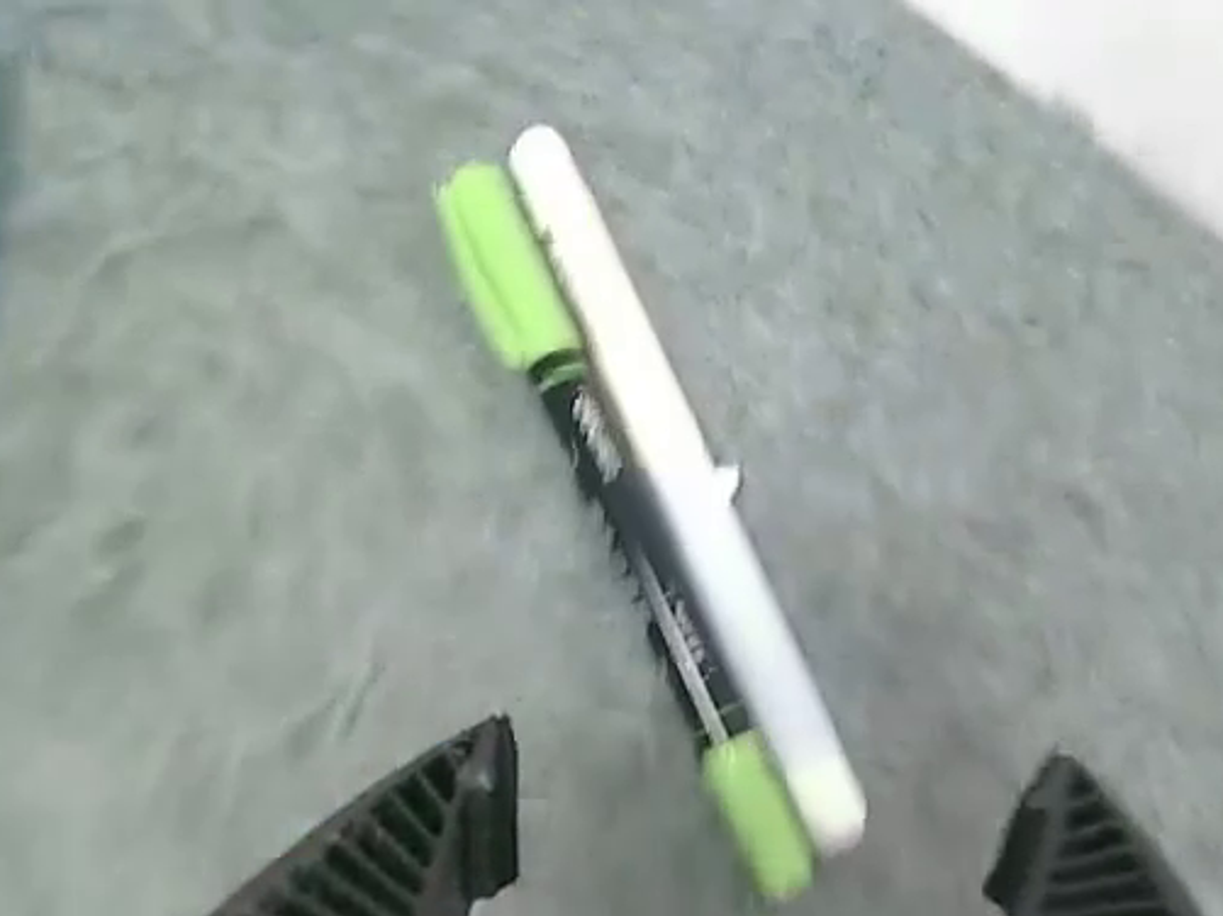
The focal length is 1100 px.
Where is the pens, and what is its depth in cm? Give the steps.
Pixel: (627, 500)
Edge pixels: (458, 174), (792, 892)
Apparent size = √((792 − 458)² + (892 − 174)²) = 792 px
Real size ≈ 14.8 cm
Depth = focal length × real size / apparent size = 1100 × 14.8 / 792 = 20.6 cm
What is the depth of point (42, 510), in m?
0.179
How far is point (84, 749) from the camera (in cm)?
16.8
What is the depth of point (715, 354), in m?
0.228
